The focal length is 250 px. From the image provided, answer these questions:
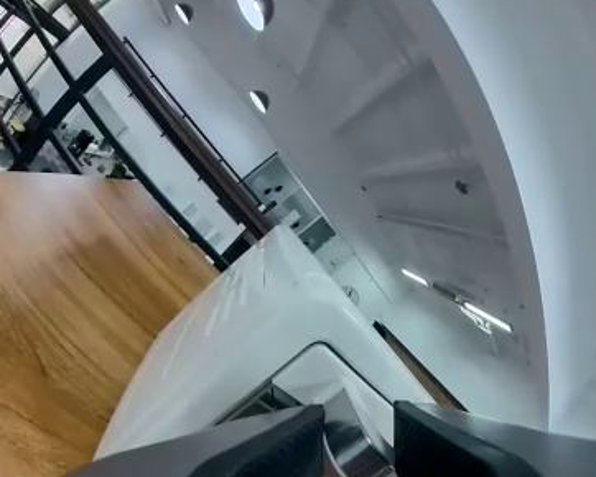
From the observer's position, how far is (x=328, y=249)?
7.030 meters

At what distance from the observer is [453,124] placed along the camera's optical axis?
279.8 cm

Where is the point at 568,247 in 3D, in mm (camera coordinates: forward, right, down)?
(1288, 2148, -29)

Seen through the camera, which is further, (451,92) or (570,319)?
(570,319)

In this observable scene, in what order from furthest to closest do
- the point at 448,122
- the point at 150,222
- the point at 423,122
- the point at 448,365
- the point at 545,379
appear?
the point at 448,365, the point at 423,122, the point at 448,122, the point at 545,379, the point at 150,222

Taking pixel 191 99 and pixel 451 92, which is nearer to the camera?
pixel 451 92

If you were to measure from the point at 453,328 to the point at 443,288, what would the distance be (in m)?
1.032

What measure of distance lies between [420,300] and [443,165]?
418.9cm

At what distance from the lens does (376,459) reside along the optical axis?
0.073 metres

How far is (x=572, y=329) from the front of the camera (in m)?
1.528

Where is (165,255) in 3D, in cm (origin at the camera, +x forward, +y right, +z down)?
(62.3, -33.9, 3.6)

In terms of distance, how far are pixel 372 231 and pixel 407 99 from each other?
4176 mm

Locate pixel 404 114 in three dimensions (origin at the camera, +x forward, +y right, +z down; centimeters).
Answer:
(354.3, 156.4, -201.0)

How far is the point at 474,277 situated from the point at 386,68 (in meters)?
4.120

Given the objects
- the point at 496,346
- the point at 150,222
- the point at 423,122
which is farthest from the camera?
the point at 496,346

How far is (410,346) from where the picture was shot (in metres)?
5.354

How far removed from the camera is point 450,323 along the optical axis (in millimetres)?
5066

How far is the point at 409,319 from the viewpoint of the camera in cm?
596.1

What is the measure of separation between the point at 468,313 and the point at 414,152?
12.182ft

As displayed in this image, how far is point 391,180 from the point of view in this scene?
16.469 ft

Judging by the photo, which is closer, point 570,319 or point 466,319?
point 570,319

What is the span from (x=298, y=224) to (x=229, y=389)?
698.7cm

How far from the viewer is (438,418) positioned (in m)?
0.060
